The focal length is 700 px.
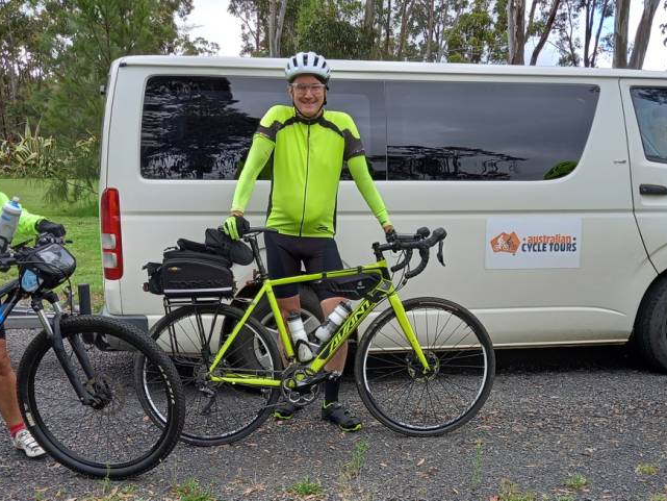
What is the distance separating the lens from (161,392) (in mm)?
3163

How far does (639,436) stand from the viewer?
3.64 m

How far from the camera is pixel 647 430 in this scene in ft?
12.2

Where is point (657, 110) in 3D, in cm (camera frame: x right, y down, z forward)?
(210, -91, 452)

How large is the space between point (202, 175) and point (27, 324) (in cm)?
133

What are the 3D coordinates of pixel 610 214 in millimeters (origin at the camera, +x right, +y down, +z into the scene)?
(1741, -229, 4387)

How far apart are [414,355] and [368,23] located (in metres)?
21.3

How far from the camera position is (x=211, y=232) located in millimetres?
3387

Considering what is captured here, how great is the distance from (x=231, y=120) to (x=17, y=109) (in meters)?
37.8

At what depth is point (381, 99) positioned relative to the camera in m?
4.21

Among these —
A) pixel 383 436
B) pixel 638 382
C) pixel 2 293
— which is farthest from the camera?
pixel 638 382

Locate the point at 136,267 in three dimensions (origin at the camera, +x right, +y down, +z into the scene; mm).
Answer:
(-1104, 94, 3982)

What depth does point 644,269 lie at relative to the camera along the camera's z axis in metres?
4.48

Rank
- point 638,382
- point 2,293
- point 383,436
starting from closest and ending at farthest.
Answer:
point 2,293 < point 383,436 < point 638,382

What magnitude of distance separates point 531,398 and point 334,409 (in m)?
1.29

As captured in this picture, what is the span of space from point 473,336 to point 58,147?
42.8 ft

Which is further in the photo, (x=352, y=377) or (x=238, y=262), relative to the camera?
(x=352, y=377)

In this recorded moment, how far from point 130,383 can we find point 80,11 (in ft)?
41.0

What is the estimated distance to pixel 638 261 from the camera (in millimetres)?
4460

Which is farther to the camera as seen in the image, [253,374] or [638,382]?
[638,382]

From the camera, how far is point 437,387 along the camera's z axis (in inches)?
145

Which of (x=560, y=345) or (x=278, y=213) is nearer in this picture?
(x=278, y=213)

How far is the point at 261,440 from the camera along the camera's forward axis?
3648mm
